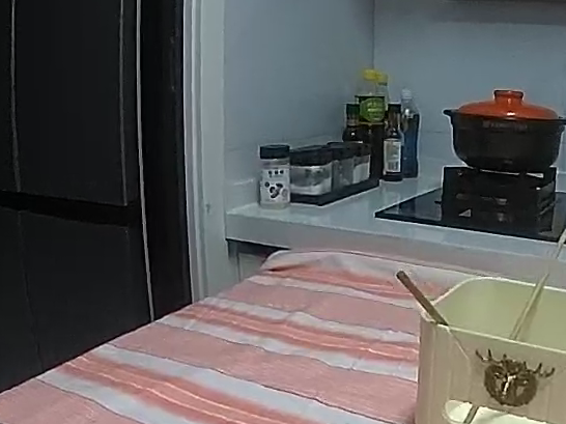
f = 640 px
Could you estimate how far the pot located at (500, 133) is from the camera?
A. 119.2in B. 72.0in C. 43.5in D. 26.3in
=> C
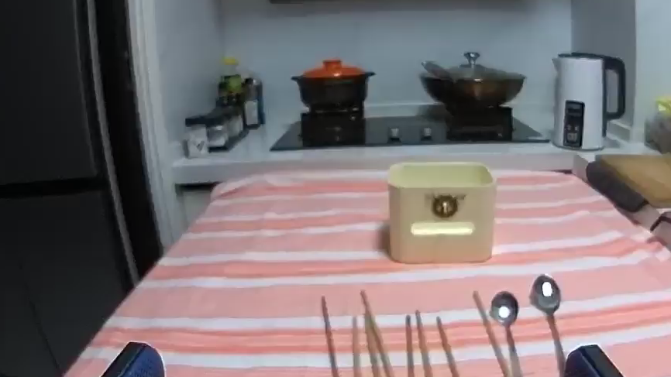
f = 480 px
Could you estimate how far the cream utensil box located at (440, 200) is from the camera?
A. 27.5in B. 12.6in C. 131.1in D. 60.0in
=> A
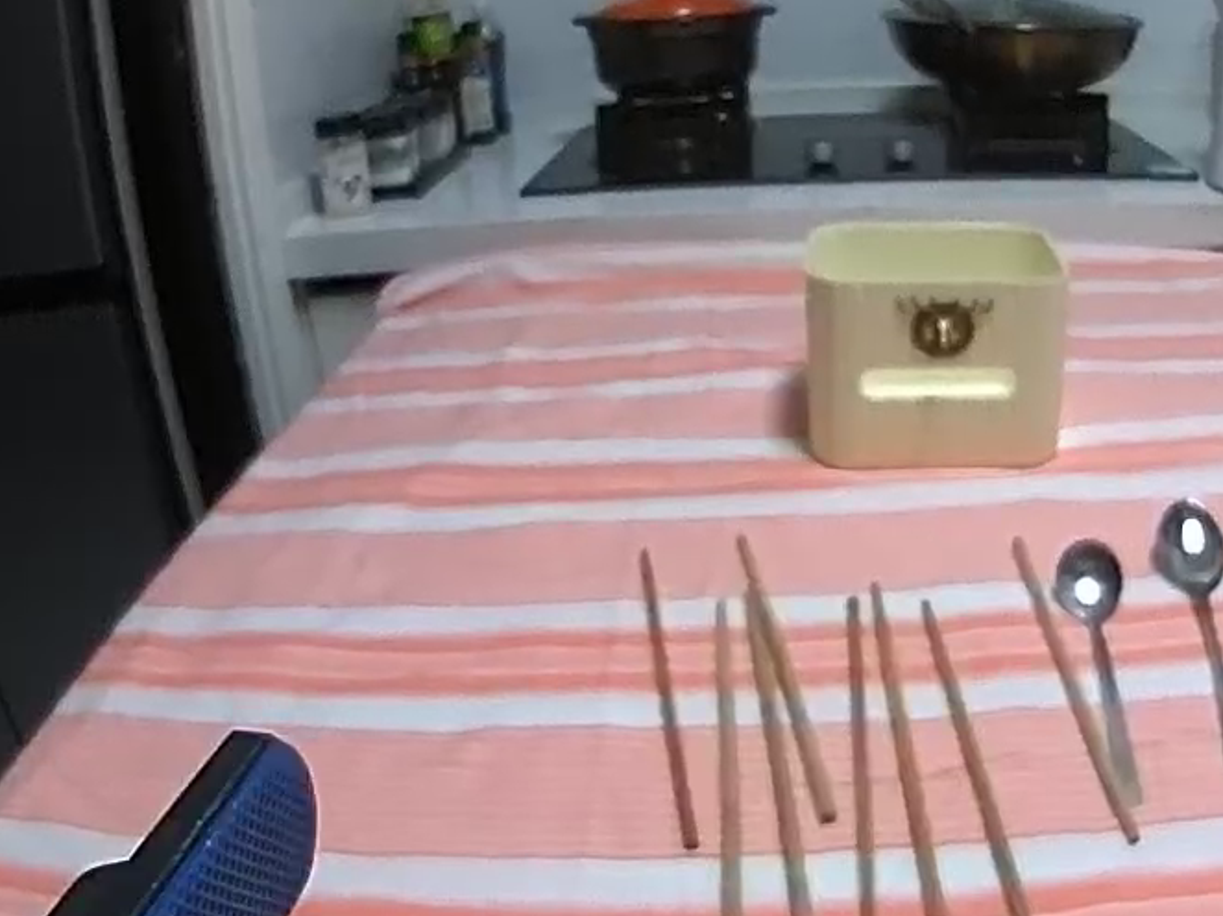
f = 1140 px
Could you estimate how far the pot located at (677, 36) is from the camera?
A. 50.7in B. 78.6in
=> A
